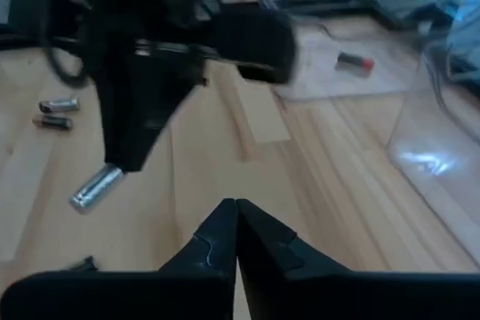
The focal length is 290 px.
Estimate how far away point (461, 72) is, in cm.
38.1
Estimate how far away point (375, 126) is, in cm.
33.3
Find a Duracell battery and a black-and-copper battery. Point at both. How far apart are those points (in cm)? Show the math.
Duracell battery: pixel (47, 121), depth ≈ 35.2 cm
Black-and-copper battery: pixel (55, 106), depth ≈ 37.3 cm
Difference in the image plane ≈ 2.3 cm
Depth difference = 37.3 - 35.2 = 2.1 cm
Total distance = sqrt(difference in the image plane^2 + depth difference^2) = sqrt(2.3^2 + 2.1^2) = 3.1 cm
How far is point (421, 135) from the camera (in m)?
0.319
